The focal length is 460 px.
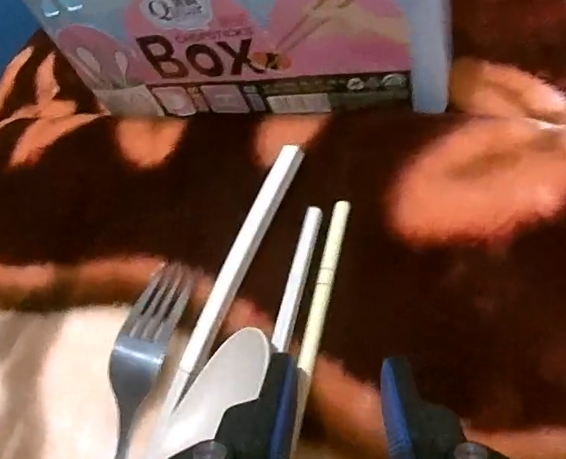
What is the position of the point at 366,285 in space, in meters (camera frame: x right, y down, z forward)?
(0.026, 0.017, 0.139)

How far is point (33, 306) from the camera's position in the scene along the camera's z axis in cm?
18.4

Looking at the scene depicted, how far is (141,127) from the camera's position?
0.716 feet

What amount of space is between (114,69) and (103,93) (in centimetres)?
2.7

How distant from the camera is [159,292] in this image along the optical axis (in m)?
0.161

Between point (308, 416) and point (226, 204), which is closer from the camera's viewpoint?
point (308, 416)

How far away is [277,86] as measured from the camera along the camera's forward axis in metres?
0.182

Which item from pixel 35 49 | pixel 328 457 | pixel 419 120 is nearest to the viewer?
pixel 328 457

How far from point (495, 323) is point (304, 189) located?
8.2cm

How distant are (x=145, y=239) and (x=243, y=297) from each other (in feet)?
0.178

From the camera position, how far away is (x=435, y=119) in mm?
167

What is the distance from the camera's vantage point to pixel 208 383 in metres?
0.134

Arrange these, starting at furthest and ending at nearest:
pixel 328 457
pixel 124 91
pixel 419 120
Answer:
pixel 124 91
pixel 419 120
pixel 328 457

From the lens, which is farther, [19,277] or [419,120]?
[19,277]

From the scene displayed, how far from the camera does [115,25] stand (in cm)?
17.0

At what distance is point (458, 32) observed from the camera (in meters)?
0.199

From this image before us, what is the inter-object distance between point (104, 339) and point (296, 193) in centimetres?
9.1

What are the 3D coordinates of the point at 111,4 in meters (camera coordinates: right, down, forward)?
(-0.071, -0.091, 0.160)

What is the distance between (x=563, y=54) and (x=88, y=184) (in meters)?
0.236

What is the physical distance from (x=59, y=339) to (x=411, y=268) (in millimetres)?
141

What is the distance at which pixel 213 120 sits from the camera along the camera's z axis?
205 millimetres

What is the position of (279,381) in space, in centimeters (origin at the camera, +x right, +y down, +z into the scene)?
(-0.1, 3.6, 10.5)

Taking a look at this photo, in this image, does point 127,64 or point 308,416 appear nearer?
point 308,416
